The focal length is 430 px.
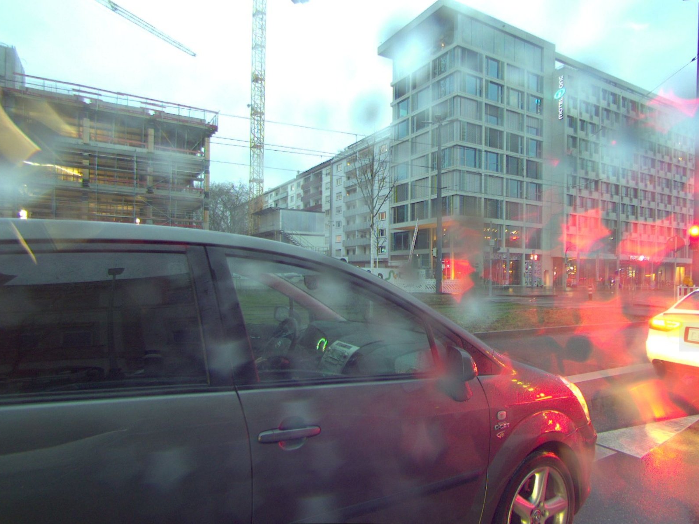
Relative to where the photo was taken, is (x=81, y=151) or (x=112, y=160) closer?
(x=81, y=151)

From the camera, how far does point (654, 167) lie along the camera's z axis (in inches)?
3071

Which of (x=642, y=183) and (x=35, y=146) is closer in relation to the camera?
(x=35, y=146)

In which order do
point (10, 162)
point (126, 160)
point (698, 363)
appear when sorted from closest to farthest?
point (698, 363) → point (10, 162) → point (126, 160)

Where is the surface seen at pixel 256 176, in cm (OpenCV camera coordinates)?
(-1434, -1264, 6565)

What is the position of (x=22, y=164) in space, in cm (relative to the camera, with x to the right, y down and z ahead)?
(-3014, -864, 3902)

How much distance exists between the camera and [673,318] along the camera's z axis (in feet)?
18.4

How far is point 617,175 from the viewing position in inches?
2802

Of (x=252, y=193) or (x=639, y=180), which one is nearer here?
(x=252, y=193)

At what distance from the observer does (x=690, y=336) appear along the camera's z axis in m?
5.39

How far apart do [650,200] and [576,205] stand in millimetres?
22120

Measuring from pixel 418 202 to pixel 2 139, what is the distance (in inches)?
1847

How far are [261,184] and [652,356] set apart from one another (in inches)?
2522

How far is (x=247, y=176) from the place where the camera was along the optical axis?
6540cm

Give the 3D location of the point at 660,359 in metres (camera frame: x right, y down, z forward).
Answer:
(3.95, 1.19, 5.55)

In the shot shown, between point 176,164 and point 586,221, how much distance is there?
195 feet

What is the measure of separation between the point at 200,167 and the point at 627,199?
68577mm

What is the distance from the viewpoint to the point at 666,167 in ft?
263

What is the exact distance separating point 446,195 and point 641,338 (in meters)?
52.5

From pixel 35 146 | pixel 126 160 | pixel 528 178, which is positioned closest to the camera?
pixel 35 146

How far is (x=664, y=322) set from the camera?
5.69m

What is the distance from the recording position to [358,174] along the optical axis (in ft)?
39.6

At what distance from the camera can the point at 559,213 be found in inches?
2508
